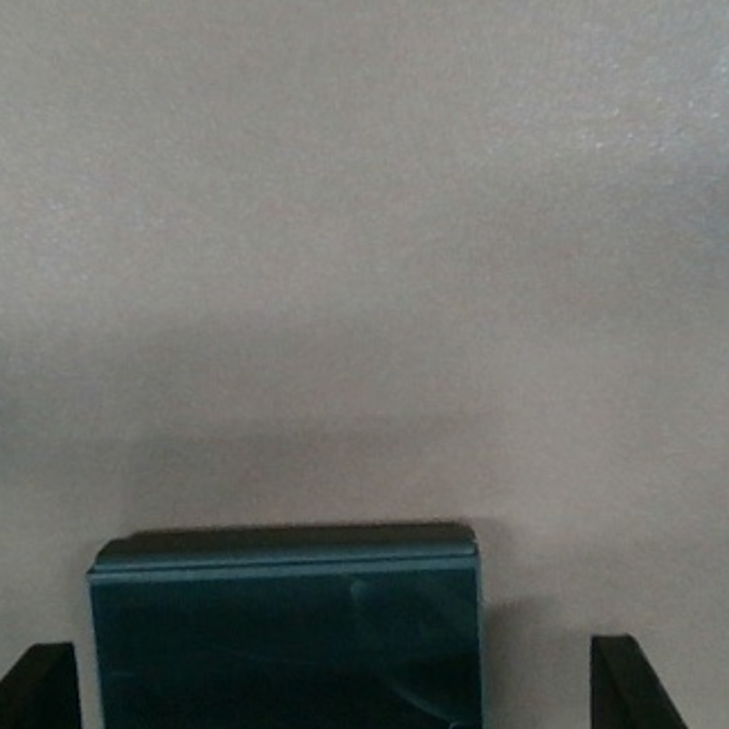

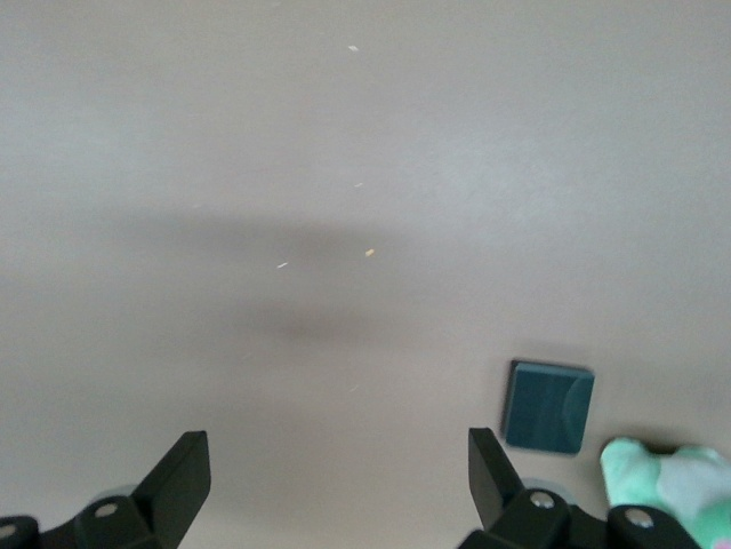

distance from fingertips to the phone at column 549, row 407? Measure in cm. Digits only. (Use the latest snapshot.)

30.5

